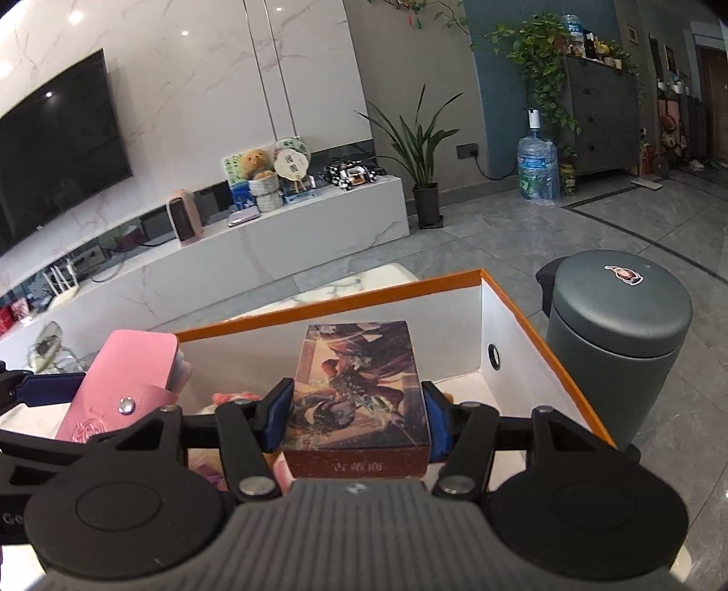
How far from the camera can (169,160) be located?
134.4 cm

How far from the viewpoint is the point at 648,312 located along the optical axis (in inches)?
12.91

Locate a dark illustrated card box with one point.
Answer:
[360,387]

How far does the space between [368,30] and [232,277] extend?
1.467 metres

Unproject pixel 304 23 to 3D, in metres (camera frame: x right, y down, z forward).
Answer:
(-0.261, -1.393, 1.231)

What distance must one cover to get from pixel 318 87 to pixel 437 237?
962 millimetres

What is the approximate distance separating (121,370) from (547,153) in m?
2.135

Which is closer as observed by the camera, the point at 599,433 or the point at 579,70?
the point at 599,433

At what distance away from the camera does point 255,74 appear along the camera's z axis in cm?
129.5

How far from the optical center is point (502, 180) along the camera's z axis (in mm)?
2025

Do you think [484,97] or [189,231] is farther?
[484,97]

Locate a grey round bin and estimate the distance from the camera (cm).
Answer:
(619, 332), 33.3 cm

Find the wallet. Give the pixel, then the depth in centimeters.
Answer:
(128, 382), 15.0 centimeters

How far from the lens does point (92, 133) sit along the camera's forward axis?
1.038m

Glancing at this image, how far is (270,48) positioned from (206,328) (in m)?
1.622

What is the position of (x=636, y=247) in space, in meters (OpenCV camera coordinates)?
(1.330, -0.290, 1.214)

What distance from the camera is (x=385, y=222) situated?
1596mm

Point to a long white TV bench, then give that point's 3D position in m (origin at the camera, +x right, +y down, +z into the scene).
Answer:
[273, 241], at (-0.368, -0.289, 1.452)

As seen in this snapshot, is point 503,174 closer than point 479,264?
No

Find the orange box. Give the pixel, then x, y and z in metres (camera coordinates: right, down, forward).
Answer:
[537, 337], at (0.108, 0.018, 0.185)

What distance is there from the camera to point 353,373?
0.458 feet

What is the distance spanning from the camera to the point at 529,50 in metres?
1.471
